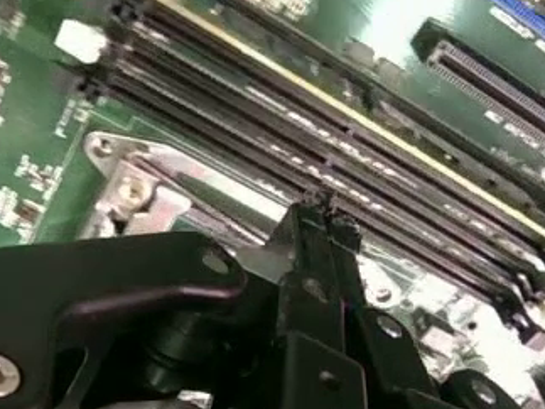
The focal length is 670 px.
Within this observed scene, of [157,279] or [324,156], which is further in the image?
[324,156]

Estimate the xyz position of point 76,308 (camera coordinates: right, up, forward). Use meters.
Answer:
(-0.025, -0.013, 0.085)

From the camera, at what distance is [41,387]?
7.1 centimetres

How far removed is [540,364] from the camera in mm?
220

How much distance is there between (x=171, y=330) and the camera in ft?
0.339

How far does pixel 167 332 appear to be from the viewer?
103 millimetres

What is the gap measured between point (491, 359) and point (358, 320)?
11.6 centimetres

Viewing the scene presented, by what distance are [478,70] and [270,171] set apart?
0.058 meters

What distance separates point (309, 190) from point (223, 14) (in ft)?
0.179

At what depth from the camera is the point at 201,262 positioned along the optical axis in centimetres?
10.9

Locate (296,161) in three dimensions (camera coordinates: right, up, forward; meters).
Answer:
(0.006, 0.011, 0.185)

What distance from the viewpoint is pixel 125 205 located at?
0.608 feet

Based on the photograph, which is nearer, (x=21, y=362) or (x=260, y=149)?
(x=21, y=362)

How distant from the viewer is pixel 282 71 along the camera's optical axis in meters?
0.141

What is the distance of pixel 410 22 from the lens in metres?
0.169

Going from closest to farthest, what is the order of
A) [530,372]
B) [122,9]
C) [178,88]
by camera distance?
1. [122,9]
2. [178,88]
3. [530,372]

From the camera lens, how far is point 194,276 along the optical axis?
105 mm

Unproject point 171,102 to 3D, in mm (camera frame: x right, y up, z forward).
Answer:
(-26, 26, 175)

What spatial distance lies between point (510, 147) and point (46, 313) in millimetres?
142

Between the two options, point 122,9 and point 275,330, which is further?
point 122,9

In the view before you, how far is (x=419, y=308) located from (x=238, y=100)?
8.8 centimetres

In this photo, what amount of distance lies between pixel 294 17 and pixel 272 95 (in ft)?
0.063

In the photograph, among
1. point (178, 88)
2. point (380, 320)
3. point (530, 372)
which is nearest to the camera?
point (380, 320)
